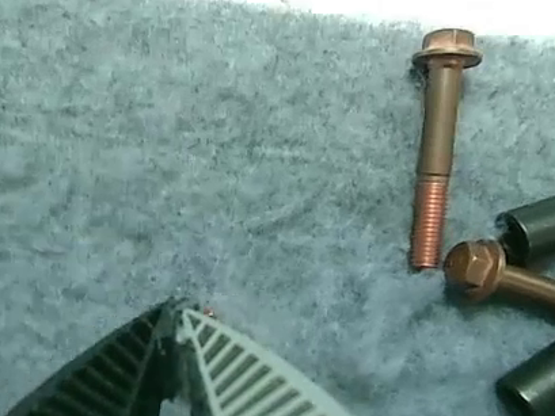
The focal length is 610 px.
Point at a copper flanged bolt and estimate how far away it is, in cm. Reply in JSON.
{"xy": [449, 53], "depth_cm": 18.7}
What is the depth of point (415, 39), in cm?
20.3
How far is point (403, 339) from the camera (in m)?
0.19
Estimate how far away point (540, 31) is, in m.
0.21
